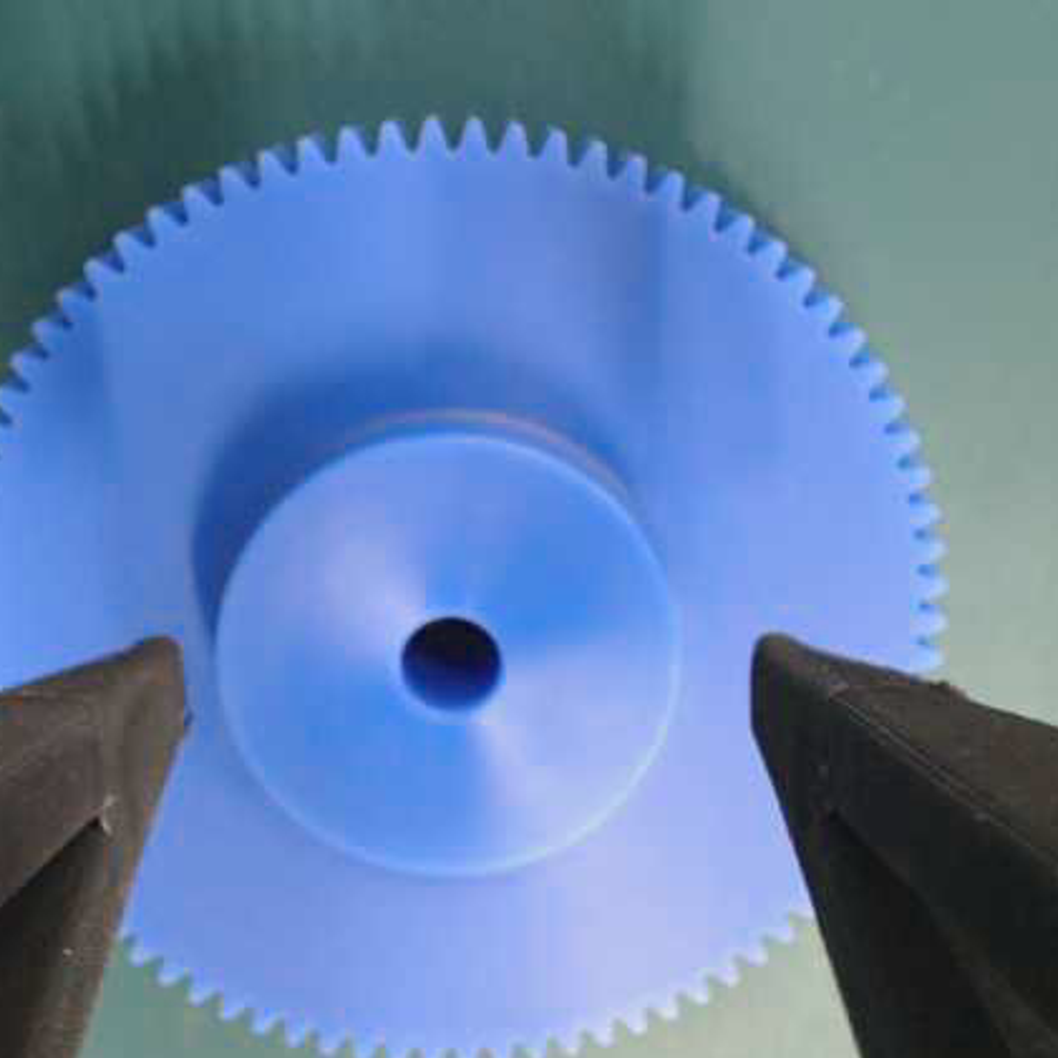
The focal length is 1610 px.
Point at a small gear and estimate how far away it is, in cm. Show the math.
Location: (447, 593)
Opposite edges: (198, 183), (712, 976)
Span in pixels = √((712 − 198)² + (976 − 183)²) = 945 px
True span ≈ 12.2 cm
Depth = focal length × true span ÷ span in pixels = 1610 × 12.2 ÷ 945 = 20.8 cm
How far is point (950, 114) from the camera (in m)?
0.198
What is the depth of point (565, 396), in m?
0.193
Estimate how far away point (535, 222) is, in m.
0.187
